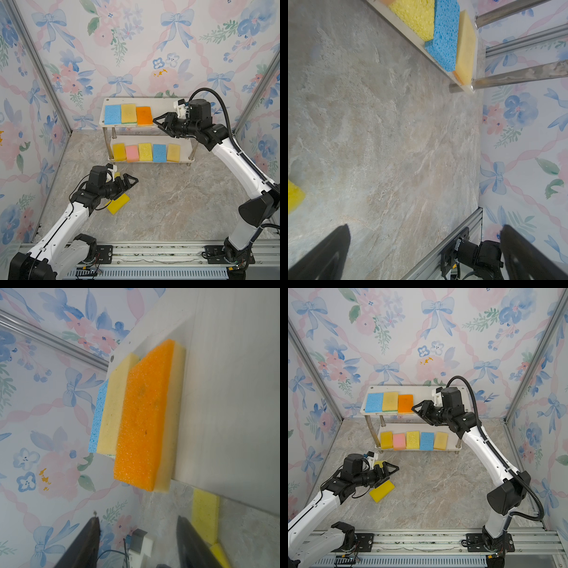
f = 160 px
Q: In this picture, how far from the camera is the orange sponge located at x=144, y=419?
A: It's about 0.137 m away.
Q: Self-check: in my camera frame, up or down to aim at the orange sponge located at x=144, y=419?
A: Shift up.
Q: how far sideways is the orange sponge located at x=144, y=419 from the tool tip
A: Maybe 0.007 m right.
